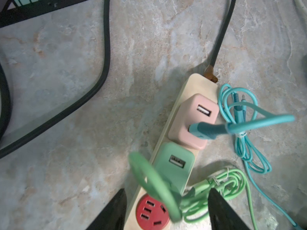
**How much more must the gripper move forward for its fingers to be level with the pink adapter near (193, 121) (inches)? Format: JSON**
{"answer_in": 1.8}

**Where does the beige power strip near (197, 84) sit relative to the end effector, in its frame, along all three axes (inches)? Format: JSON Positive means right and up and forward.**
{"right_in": 1.5, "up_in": 1.9, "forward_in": 4.2}

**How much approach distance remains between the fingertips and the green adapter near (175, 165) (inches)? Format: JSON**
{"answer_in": 1.2}

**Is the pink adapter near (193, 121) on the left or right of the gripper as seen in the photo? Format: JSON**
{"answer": "right"}

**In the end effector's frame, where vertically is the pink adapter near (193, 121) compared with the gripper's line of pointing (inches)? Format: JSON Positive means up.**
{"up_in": 1.2}

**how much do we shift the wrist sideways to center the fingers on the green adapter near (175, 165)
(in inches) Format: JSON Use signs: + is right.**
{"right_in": 0.3}

